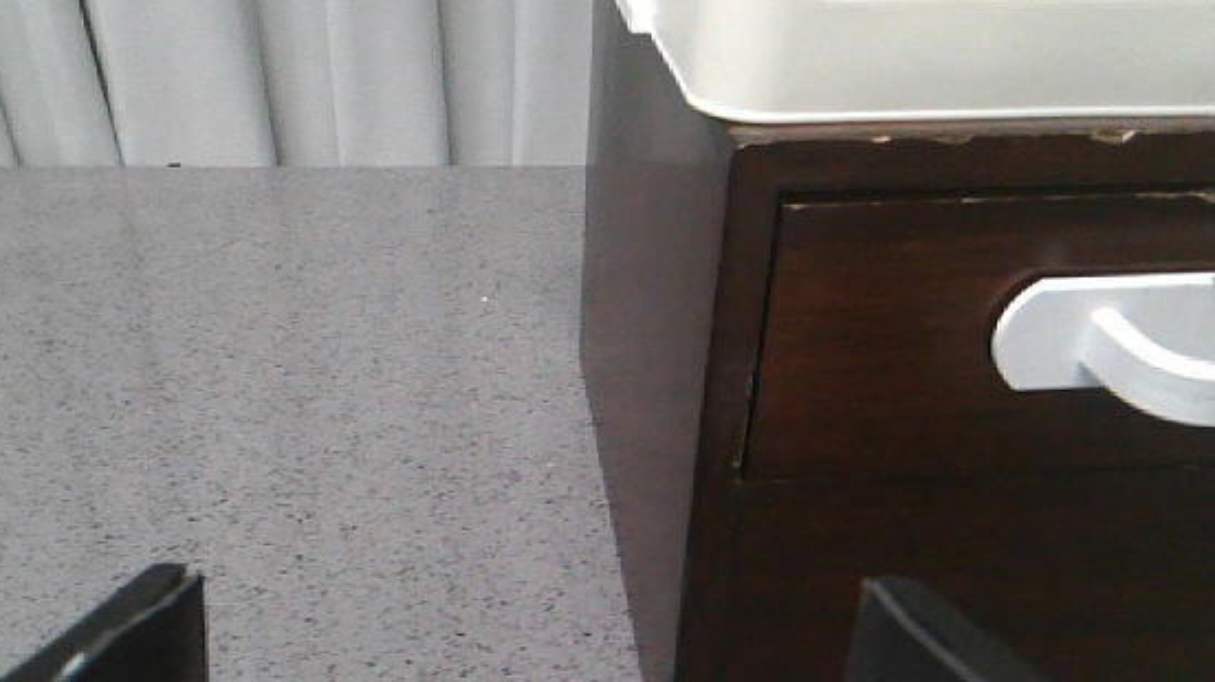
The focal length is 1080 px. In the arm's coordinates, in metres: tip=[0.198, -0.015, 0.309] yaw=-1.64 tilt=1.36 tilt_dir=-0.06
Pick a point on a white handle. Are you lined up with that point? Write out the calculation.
White handle: at (1068, 333)
Where the gripper would land if lowered vertically: below the image
Gap right in the image ~ 0.130 m
Gap up in the image ~ 0.140 m
Image right, in the arm's axes = (cos(yaw), sin(yaw)) = (cos(-1.64), sin(-1.64)) = (-0.069, -0.998)
Image up, in the arm's axes = (-sin(yaw), cos(yaw)) = (0.998, -0.069)
Move = gap right * image right + gap up * image up = 0.130 * (-0.069, -0.998) + 0.140 * (0.998, -0.069) = (0.131, -0.139) m
New position = tip + move = (0.198, -0.015) + (0.131, -0.139) = (0.329, -0.154) m
Length of the move = sqrt(0.131**2 + (-0.139)**2) = 0.191 m
Lined up (within 0.02 m)? 0.191 >= 0.02, so no
